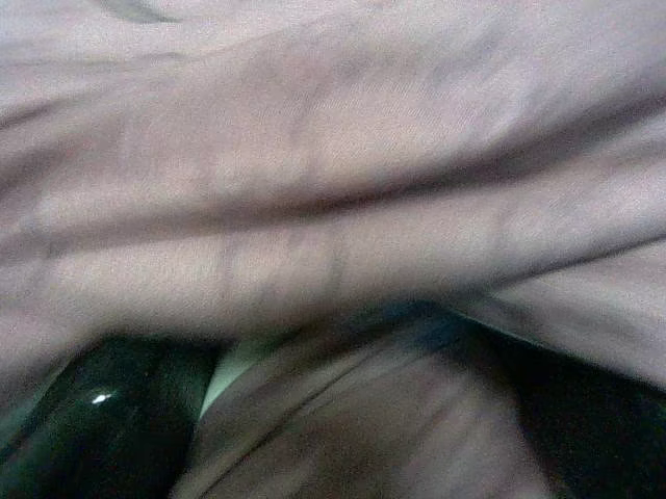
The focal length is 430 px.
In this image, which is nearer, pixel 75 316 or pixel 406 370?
pixel 75 316

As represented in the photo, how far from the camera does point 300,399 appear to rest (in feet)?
0.25

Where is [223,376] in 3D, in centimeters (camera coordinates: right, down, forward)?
(-2.3, 2.5, 8.3)

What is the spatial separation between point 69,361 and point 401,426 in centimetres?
5.4

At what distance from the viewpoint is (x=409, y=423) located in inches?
2.88

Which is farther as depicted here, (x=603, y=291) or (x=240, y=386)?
(x=240, y=386)

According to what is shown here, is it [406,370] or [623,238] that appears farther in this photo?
[406,370]

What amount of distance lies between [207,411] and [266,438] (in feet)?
0.05

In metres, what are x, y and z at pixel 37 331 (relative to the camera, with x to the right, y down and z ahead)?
(-0.043, 0.012, 0.060)

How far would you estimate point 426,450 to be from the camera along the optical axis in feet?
0.23

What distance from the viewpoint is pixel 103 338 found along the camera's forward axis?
0.06 metres

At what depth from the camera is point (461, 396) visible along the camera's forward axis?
8.1 centimetres

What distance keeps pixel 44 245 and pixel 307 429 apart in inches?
1.98

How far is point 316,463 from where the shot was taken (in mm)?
68

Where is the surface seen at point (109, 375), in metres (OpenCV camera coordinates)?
(-0.033, 0.018, 0.060)

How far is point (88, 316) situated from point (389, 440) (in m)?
0.05

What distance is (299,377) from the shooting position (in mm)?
79

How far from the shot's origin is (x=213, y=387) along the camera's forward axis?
82 mm

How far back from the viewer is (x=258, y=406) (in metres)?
0.07
